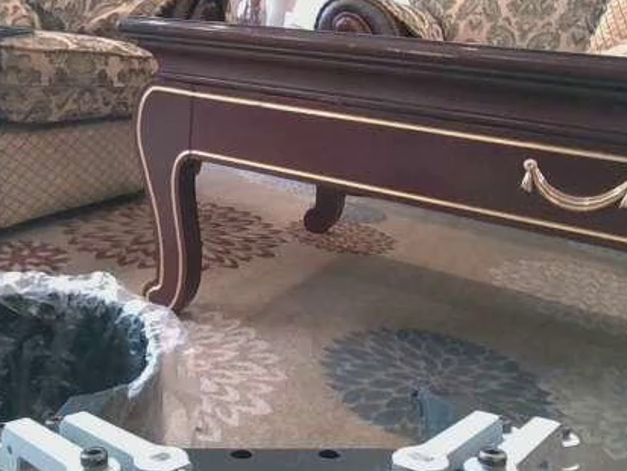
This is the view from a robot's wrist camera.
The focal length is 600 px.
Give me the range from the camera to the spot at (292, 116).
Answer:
0.88 m
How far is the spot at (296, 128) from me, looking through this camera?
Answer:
0.88 m
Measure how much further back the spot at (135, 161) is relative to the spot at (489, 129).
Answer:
0.88 m
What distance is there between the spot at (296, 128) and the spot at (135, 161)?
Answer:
0.91 m
